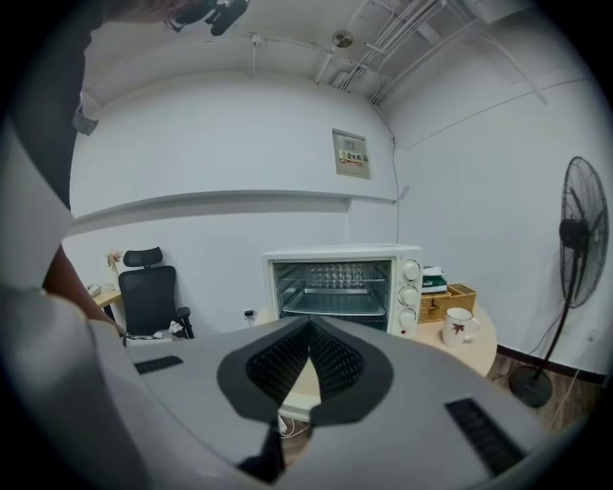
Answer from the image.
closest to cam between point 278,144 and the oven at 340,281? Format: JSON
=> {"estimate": "oven at 340,281"}
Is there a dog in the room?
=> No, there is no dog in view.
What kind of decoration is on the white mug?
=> A reddish, leaf-like design
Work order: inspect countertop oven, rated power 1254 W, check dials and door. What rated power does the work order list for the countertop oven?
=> 1254 W
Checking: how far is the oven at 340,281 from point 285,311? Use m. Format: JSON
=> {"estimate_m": 0.285}
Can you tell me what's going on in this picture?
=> A gripper points toward a white countertop oven on a round table in a white-walled room, with a mug and a wooden box beside the oven, an office chair to the left and a standing fan to the right.
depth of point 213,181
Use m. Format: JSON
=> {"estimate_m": 0.991}
